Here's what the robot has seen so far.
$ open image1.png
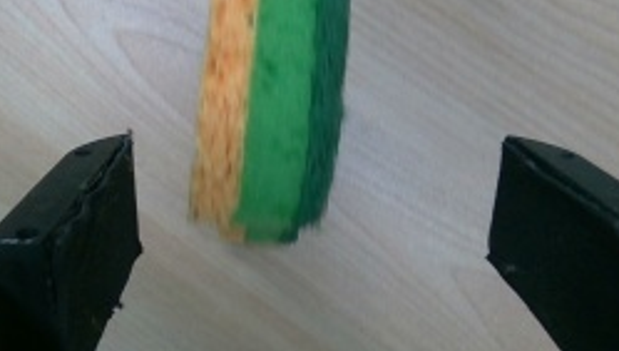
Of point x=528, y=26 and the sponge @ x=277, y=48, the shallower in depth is the sponge @ x=277, y=48.
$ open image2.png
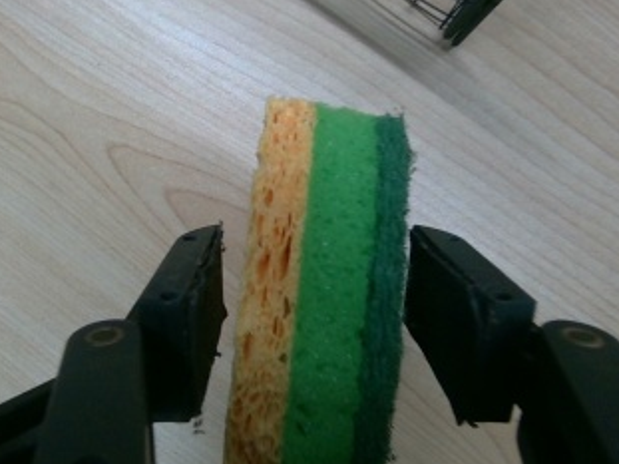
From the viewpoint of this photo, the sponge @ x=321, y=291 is 8 cm away.
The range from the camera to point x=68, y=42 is 16 cm.
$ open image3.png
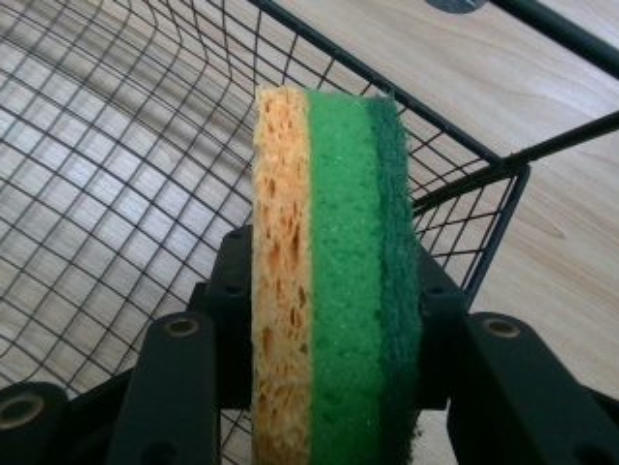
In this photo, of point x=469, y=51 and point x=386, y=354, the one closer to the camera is point x=386, y=354.
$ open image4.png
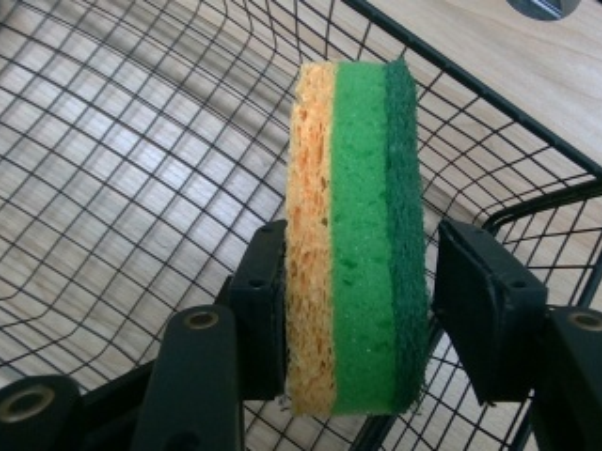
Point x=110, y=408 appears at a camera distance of 6 cm.
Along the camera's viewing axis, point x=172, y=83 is 18 cm out.
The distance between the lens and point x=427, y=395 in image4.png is 17 cm.
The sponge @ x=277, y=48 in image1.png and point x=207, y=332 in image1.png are 12 cm apart.
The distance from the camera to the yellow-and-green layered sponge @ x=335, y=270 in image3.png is 7 cm.
